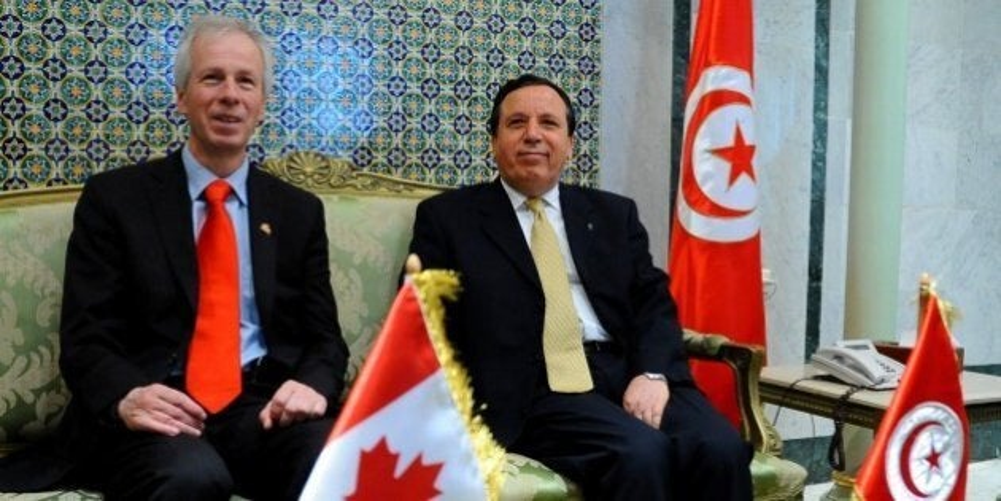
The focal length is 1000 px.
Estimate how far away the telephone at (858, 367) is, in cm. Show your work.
Edges: (820, 347), (897, 385)
Real size across the line of sight: about 25.9 cm
Apparent size = sqrt((897 - 820)^2 + (385 - 347)^2) = 86 px
Distance from the camera = focal length * real size / apparent size = 1000 * 25.9 / 86 = 301.2 cm
